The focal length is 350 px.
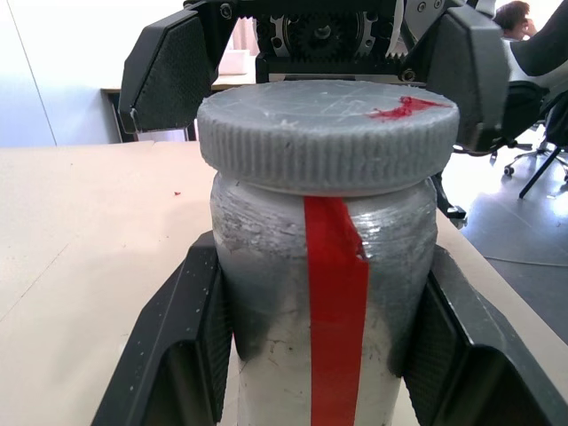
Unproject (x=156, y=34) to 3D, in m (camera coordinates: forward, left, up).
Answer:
(0.086, 0.032, 0.045)

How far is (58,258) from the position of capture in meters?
0.32

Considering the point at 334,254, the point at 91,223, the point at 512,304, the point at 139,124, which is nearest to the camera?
the point at 334,254

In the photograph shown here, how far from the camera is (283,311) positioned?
64mm

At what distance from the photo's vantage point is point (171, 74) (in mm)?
90

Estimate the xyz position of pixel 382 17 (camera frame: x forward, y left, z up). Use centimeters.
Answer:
(12.4, -3.6, 7.0)

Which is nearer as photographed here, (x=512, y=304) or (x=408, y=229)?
(x=408, y=229)

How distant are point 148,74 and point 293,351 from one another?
70 mm

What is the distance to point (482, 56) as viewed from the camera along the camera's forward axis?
0.07 metres

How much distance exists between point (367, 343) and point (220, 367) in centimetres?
3.0

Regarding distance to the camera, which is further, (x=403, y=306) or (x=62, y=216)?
(x=62, y=216)

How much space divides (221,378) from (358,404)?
0.097 ft

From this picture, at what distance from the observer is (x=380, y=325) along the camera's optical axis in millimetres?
64

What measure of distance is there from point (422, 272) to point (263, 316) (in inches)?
1.22

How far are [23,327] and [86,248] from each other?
0.320 ft

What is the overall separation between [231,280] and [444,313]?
0.132 feet

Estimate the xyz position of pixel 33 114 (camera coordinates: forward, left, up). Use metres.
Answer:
(0.788, 0.574, 0.227)

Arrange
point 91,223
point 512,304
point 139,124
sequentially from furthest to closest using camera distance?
point 91,223, point 512,304, point 139,124

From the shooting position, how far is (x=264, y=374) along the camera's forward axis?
2.91 inches

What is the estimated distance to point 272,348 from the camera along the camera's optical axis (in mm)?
69

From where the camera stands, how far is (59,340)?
0.23 m

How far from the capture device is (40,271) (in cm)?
30.2

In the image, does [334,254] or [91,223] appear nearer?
[334,254]
